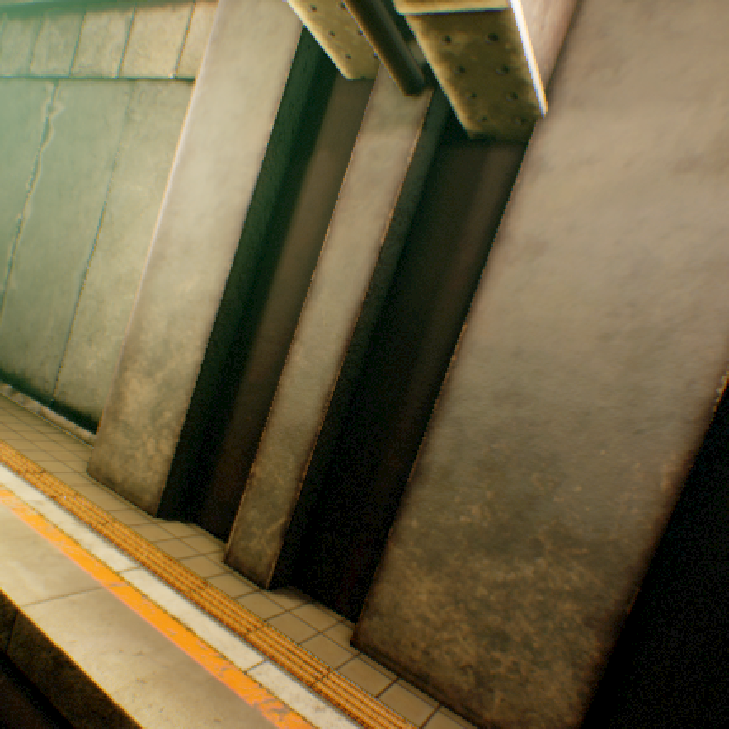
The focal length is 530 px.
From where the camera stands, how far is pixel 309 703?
10.1 ft

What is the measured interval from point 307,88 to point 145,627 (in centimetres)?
498

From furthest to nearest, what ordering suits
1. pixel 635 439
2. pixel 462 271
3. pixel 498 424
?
pixel 462 271 > pixel 498 424 > pixel 635 439

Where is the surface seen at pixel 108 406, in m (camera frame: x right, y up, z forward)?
(-2.88, -0.49, 5.71)

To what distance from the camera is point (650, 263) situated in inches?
140

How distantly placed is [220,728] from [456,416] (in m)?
2.52

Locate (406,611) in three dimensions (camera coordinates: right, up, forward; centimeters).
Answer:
(32, -188, 382)

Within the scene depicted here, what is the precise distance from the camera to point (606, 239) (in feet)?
12.1

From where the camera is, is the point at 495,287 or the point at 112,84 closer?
the point at 495,287

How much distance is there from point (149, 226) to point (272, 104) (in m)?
2.76

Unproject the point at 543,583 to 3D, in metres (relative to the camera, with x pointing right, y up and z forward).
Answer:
(1.19, -1.47, 3.46)

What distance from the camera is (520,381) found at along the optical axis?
3.77m

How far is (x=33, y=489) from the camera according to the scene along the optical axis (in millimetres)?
4790

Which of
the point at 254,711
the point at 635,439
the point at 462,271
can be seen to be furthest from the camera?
the point at 462,271

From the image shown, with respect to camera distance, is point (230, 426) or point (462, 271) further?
point (230, 426)

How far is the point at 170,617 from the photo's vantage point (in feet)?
11.5

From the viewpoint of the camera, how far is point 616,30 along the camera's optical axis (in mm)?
3924

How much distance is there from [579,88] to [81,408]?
6.77 metres

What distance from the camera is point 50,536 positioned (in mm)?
4027

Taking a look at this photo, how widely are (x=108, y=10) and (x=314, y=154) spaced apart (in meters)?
5.19

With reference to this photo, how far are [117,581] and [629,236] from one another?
4317 mm

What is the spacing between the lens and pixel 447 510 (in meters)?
3.83

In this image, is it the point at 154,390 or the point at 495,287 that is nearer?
the point at 495,287
